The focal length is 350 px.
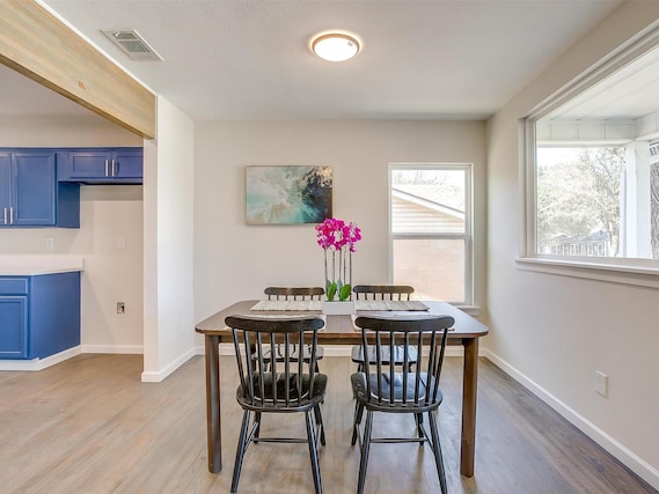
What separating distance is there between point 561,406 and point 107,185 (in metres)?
4.43

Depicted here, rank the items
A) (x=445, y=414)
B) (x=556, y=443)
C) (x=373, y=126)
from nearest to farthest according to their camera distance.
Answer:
(x=556, y=443) → (x=445, y=414) → (x=373, y=126)

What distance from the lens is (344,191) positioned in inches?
143

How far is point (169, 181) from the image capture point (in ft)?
10.5

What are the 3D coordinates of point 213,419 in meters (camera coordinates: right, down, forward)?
(-0.58, 0.87, 1.78)

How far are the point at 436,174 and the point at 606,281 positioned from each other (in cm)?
203

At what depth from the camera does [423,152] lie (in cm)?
362

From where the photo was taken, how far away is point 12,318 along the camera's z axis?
10.4 feet

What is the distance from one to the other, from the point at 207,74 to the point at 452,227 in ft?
8.73

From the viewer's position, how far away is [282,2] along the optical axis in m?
1.85

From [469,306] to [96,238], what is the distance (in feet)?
13.0

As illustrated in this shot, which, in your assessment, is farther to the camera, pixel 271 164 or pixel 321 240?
pixel 271 164

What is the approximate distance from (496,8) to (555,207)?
148cm

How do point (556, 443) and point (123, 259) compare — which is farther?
point (123, 259)

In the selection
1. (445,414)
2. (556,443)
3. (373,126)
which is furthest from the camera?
(373,126)

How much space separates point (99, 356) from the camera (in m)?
3.61

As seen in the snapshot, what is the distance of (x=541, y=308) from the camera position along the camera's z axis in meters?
2.59

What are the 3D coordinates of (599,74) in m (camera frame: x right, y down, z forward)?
(1.63, -1.04, 2.09)

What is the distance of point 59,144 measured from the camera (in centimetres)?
360

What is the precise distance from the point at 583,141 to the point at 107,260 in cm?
436

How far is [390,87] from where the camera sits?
2833mm

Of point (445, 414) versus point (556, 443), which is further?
point (445, 414)

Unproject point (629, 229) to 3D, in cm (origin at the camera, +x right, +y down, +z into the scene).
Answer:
(172, -10, 197)
